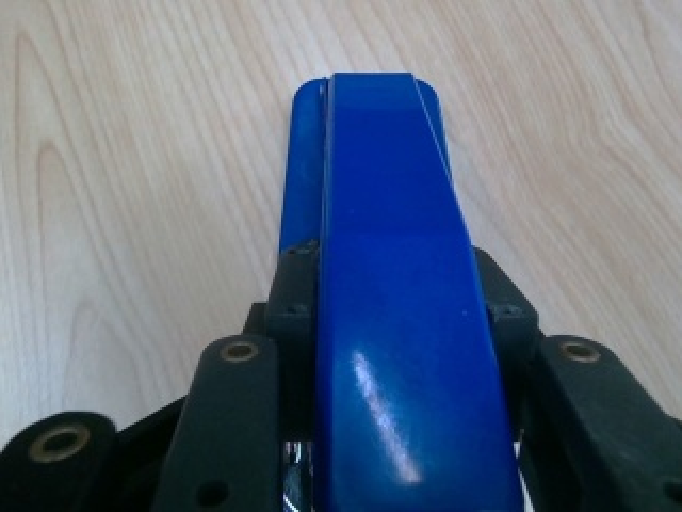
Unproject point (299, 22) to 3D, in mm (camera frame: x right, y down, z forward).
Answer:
(-16, -88, 174)

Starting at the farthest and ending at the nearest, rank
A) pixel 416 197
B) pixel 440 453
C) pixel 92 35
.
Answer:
pixel 92 35, pixel 416 197, pixel 440 453

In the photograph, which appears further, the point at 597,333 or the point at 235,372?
the point at 597,333

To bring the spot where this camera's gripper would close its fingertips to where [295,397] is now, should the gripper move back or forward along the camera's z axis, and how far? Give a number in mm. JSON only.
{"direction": "back", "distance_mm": 34}

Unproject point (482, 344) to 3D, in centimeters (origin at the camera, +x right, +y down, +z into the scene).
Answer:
(2.2, 1.4, 7.1)

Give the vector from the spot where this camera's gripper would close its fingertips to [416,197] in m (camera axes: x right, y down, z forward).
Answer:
(0.005, -0.018, -0.023)

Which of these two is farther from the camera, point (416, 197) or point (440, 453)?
point (416, 197)

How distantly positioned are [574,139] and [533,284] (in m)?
0.056

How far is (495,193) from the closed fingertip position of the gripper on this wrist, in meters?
0.064

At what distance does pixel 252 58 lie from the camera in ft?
0.554

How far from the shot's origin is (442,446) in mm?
62

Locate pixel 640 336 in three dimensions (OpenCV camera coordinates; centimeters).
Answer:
(9.0, 2.4, 13.8)

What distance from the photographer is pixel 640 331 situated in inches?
5.46

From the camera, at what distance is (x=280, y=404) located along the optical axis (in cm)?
6.3

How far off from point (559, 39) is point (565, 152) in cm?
4.9

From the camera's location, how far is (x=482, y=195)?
0.153m

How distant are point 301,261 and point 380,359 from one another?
0.103 feet

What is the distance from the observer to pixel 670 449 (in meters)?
0.052

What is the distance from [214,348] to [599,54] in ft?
0.582

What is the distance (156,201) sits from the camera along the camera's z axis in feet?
0.494

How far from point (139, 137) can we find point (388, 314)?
124 millimetres

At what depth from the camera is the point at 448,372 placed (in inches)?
2.70

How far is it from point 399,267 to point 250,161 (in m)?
0.092

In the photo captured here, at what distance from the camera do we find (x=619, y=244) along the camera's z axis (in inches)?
5.80

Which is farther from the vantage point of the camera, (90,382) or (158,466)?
(90,382)

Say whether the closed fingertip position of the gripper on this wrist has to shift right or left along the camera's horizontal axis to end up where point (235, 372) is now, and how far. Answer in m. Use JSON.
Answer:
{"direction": "left", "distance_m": 0.025}

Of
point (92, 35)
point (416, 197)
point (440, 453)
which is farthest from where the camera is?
point (92, 35)
